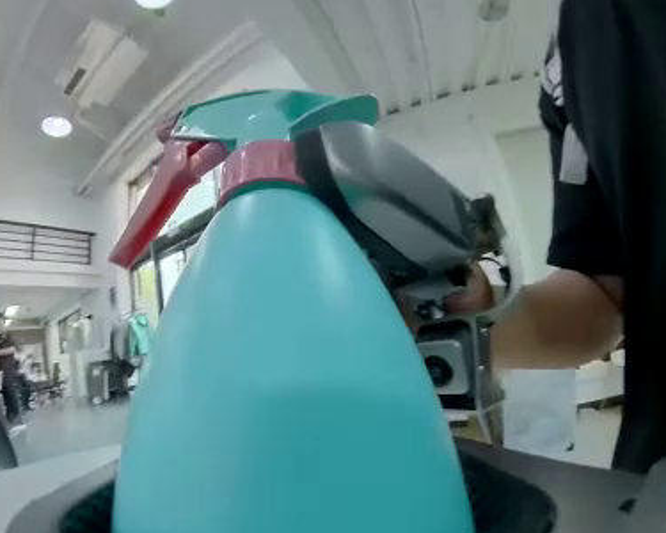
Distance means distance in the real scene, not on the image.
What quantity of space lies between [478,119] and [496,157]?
0.390 m

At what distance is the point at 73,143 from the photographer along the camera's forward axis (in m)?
3.744

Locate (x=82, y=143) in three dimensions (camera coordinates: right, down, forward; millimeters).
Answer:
(-4814, -2732, 3864)

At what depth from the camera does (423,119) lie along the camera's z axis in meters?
2.453

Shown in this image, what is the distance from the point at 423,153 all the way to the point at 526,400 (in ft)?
7.179

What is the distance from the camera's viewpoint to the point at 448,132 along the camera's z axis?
2.381 meters

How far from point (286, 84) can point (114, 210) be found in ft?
13.211

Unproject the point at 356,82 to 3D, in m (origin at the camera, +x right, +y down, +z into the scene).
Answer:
(0.222, -1.515, 2.063)

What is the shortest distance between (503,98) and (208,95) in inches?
152.46

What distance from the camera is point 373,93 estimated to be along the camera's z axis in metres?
2.217

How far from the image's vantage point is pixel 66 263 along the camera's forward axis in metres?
3.764

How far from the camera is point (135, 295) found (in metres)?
4.218

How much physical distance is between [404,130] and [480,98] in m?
0.807

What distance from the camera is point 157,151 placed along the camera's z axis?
4290mm

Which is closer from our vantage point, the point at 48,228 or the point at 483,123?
the point at 483,123

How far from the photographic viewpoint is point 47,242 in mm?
3466

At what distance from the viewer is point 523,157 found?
2.242 metres

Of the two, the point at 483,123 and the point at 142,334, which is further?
the point at 142,334

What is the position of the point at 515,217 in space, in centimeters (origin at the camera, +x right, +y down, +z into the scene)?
(159.5, -46.2, 218.9)

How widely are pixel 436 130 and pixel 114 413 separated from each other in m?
5.204
